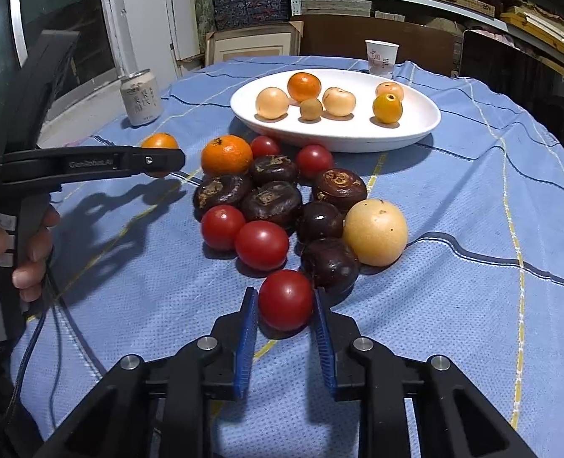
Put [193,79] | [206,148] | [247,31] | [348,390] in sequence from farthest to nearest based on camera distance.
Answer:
[247,31] → [193,79] → [206,148] → [348,390]

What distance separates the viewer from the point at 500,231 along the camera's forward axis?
16.0 cm

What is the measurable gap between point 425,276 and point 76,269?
0.259 meters

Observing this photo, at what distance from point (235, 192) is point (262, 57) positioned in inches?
27.36

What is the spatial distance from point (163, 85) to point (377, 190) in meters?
1.588

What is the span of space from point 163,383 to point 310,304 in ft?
0.247

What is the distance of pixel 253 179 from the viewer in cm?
19.9

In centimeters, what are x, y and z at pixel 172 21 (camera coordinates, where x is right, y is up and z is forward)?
(-66.9, 125.4, 107.8)

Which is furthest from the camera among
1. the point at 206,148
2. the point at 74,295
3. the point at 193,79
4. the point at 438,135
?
the point at 193,79

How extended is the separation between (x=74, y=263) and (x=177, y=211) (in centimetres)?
10.7

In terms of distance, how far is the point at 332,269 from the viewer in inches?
4.91

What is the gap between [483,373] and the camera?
0.306 feet

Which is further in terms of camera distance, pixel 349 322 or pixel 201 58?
pixel 201 58

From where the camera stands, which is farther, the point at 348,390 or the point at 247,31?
the point at 247,31

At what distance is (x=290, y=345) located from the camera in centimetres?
12.1

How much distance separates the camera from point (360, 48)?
1.069m

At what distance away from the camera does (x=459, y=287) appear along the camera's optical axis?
0.135m

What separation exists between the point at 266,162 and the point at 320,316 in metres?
0.142

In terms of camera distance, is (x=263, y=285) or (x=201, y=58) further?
(x=201, y=58)

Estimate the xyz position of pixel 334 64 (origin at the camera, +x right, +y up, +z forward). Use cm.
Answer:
(13.1, 42.0, 55.2)

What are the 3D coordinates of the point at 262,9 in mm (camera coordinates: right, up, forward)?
(-131, 1361, 1167)

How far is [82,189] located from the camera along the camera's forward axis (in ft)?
0.812

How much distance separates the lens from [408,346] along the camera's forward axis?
0.115 m
